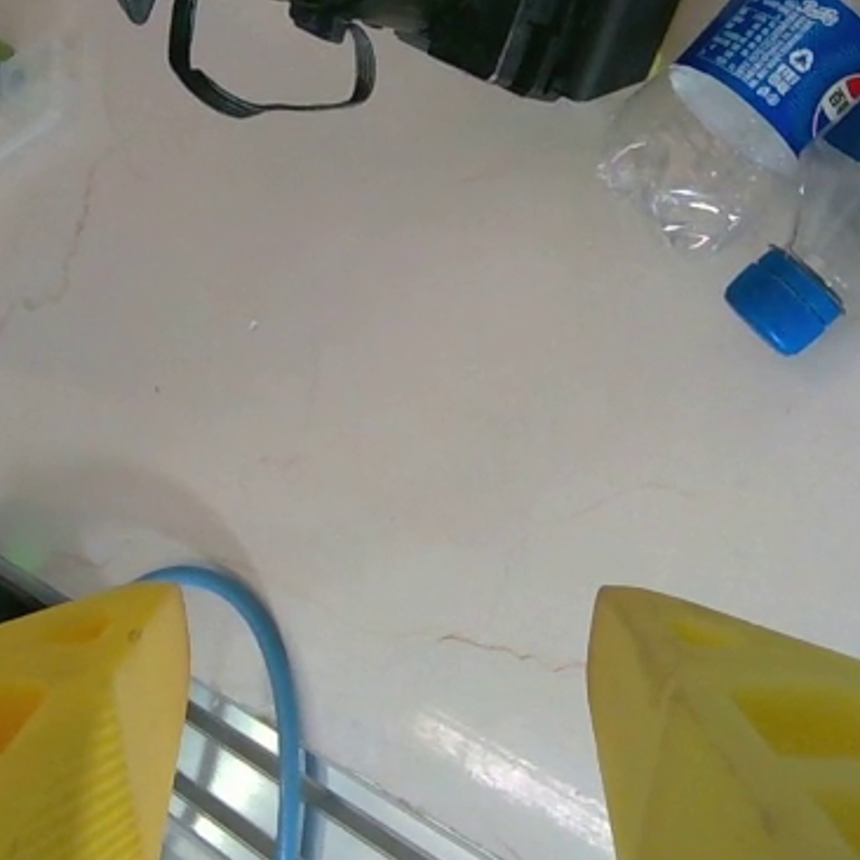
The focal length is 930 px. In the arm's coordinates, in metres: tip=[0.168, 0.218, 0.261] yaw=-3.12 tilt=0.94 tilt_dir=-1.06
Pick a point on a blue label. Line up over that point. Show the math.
Blue label: at (785, 43)
Where the gripper would land: (810, 616)
Offset right in the picture: about 0.026 m (measured parallel to the ground, though from here the point appears left of the landing spot)
Offset up in the picture: about 0.169 m
Picture right, in the arm's axes = (cos(yaw), sin(yaw)) = (cos(-3.12), sin(-3.12)) = (-1.000, -0.022)
Picture up, in the arm's axes = (-sin(yaw), cos(yaw)) = (0.022, -1.000)
Move = offset right * picture right + offset up * picture up = 0.026 * (-1.000, -0.022) + 0.169 * (0.022, -1.000) = (-0.022, -0.170) m
Target = tip + move = (0.168, 0.218) + (-0.022, -0.170) = (0.146, 0.048) m
Distance to move = sqrt((-0.022)^2 + (-0.170)^2) = 0.171 m
Lined up before the move (within 0.02 m)? 0.171 >= 0.02, so no
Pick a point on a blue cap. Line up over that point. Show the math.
Blue cap: at (774, 294)
Where the gripper would land: (810, 616)
Offset right in the picture: about 0.009 m (measured parallel to the ground, though from here the point appears left of the landing spot)
Offset up in the picture: about 0.095 m
Picture right, in the arm's axes = (cos(yaw), sin(yaw)) = (cos(-3.12), sin(-3.12)) = (-1.000, -0.022)
Picture up, in the arm's axes = (-sin(yaw), cos(yaw)) = (0.022, -1.000)
Move = offset right * picture right + offset up * picture up = 0.009 * (-1.000, -0.022) + 0.095 * (0.022, -1.000) = (-0.007, -0.095) m
Target = tip + move = (0.168, 0.218) + (-0.007, -0.095) = (0.161, 0.123) m
Distance to move = sqrt((-0.007)^2 + (-0.095)^2) = 0.095 m
Lined up before the move (within 0.02 m)? 0.095 >= 0.02, so no
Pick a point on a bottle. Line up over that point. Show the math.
Bottle: at (706, 142)
Where the gripper would land: (810, 616)
Offset right in the picture: about -0.006 m
Offset up in the picture: about 0.151 m
Picture right, in the arm's axes = (cos(yaw), sin(yaw)) = (cos(-3.12), sin(-3.12)) = (-1.000, -0.022)
Picture up, in the arm's axes = (-sin(yaw), cos(yaw)) = (0.022, -1.000)
Move = offset right * picture right + offset up * picture up = -0.006 * (-1.000, -0.022) + 0.151 * (0.022, -1.000) = (0.009, -0.151) m
Target = tip + move = (0.168, 0.218) + (0.009, -0.151) = (0.177, 0.067) m
Distance to move = sqrt(0.009^2 + (-0.151)^2) = 0.151 m
Lined up before the move (within 0.02 m)? 0.151 >= 0.02, so no
